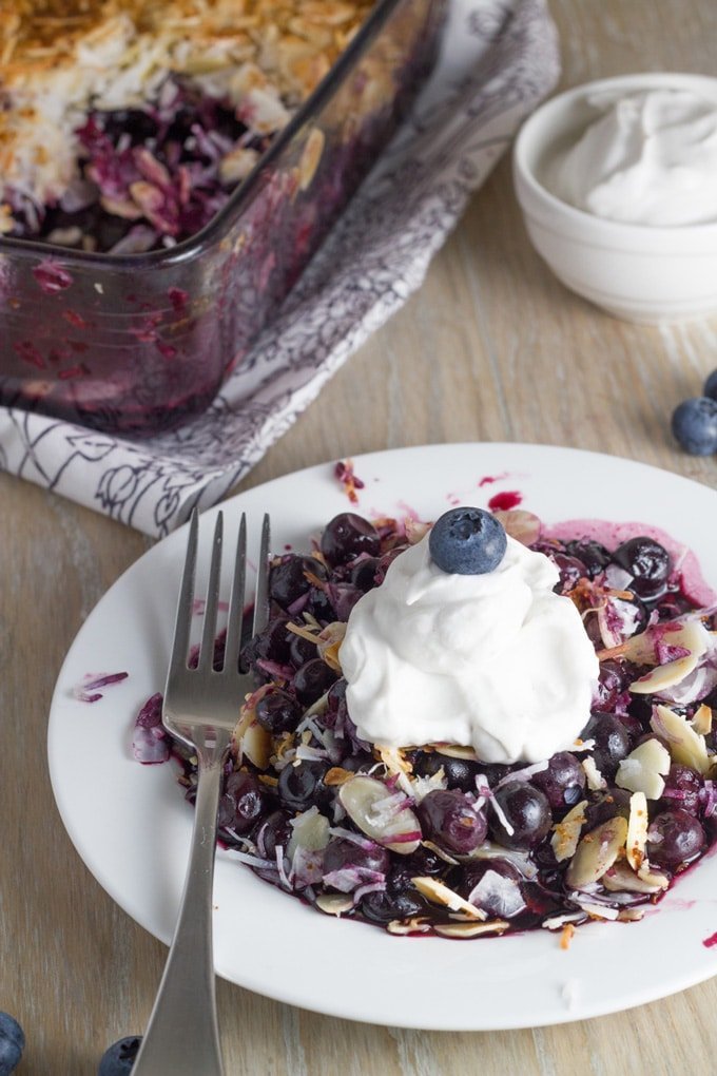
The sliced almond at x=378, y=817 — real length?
about 0.8 in
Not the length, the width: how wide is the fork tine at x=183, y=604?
about 0.1 in
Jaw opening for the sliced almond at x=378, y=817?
about 0.4 in
